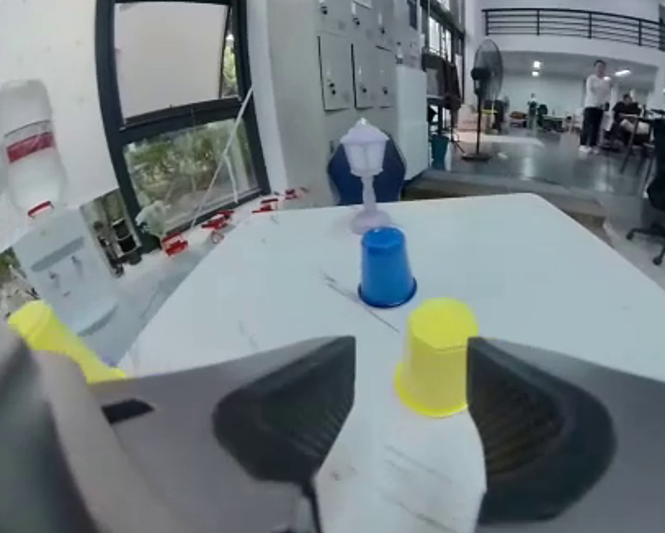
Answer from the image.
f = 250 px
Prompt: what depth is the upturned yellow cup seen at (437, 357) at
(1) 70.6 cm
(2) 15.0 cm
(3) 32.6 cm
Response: (2) 15.0 cm

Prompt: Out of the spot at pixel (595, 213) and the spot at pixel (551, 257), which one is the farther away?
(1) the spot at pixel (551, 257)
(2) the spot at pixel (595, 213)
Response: (2) the spot at pixel (595, 213)

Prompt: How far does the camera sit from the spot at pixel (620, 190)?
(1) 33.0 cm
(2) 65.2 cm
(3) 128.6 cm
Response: (3) 128.6 cm

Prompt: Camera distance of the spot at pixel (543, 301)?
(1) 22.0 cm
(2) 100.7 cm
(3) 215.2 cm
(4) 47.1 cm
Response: (1) 22.0 cm

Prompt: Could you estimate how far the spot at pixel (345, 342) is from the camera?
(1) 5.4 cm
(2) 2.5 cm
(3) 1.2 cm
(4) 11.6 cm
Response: (4) 11.6 cm

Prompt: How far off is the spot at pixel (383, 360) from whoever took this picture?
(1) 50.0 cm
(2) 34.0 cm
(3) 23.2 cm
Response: (3) 23.2 cm

